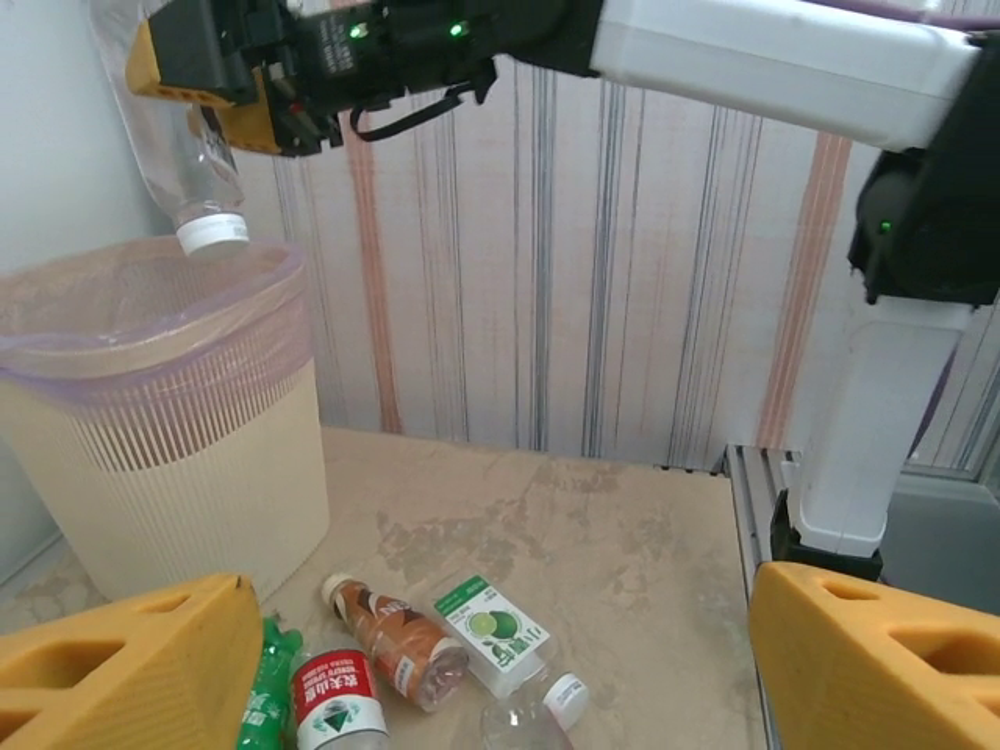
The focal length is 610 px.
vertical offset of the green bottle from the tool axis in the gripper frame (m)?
0.338 down
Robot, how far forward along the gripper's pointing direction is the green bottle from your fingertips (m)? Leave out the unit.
0.215
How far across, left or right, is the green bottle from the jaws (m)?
0.165 to the left
